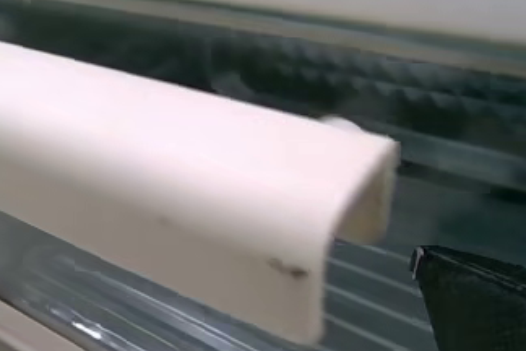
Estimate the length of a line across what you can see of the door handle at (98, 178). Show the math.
Real size ≈ 3.4 cm
Endpoints: (81, 248), (125, 73)
Apparent size = √((125 - 81)² + (248 - 73)²) = 180 px
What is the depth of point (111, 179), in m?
0.11
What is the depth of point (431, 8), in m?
0.10
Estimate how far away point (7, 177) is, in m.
0.13
